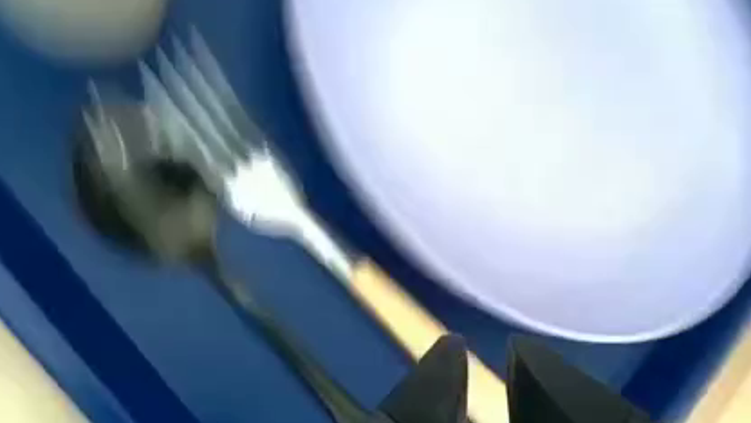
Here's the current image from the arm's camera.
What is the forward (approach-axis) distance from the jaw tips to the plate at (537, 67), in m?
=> Approx. 0.178 metres.
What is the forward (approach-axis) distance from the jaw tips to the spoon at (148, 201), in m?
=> Approx. 0.082 metres.
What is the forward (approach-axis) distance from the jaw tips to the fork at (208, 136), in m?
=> Approx. 0.101 metres.
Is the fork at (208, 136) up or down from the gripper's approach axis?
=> Up.
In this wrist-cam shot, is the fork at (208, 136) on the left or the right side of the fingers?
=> Left.
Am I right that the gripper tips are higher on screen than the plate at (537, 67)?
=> No.
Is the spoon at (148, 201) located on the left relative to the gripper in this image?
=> Yes.
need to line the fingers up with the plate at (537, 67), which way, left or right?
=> Right.
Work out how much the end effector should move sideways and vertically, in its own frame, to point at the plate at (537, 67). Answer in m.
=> 0.040 metres right / 0.048 metres up.
